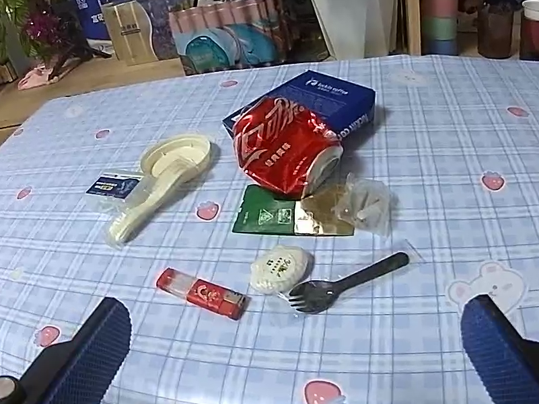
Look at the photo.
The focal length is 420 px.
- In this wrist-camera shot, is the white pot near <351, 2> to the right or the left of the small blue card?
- right
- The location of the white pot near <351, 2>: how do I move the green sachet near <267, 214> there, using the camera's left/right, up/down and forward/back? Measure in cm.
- right by 11.7 centimeters; up by 33.1 centimeters; forward by 25.1 centimeters
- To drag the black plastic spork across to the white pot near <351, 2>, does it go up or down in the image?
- up
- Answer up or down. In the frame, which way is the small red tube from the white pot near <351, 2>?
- down
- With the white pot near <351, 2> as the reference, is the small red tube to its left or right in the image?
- left
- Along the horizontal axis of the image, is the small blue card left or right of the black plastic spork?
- left
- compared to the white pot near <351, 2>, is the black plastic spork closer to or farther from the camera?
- closer
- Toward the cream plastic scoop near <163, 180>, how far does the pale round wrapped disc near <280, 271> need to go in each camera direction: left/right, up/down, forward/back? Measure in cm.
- left by 13.4 centimeters; up by 7.6 centimeters; forward by 10.7 centimeters
